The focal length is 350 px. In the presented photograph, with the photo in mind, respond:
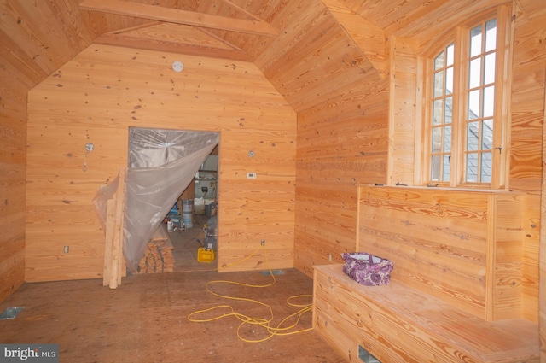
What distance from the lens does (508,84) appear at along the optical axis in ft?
7.37

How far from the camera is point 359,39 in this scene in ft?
10.1

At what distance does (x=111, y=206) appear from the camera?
420 centimetres

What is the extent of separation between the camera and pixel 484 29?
8.13ft

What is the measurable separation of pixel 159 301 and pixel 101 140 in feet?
7.06

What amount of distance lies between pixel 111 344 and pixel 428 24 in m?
3.54

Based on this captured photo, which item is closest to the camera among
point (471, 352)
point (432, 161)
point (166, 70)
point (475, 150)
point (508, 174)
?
point (471, 352)

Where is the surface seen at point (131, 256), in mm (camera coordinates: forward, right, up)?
(4465, -1802, -958)

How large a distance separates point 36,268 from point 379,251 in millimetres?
3988

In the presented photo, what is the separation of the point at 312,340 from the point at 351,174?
174 cm

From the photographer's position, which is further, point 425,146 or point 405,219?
point 425,146

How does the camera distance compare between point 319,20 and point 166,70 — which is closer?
point 319,20

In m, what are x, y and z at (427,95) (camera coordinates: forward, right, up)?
(3.06, 1.35, 0.75)

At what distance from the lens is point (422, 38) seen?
302cm

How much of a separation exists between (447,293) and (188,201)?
6.92 metres

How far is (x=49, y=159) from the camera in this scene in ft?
13.9

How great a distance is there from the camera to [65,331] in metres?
2.92

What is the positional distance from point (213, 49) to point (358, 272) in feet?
11.8

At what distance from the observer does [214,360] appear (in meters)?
2.54

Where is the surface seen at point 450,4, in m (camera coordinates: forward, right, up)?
(2.46, 1.25, 1.24)

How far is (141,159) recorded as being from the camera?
469 centimetres

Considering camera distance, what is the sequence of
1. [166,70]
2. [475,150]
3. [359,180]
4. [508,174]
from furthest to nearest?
[166,70], [359,180], [475,150], [508,174]
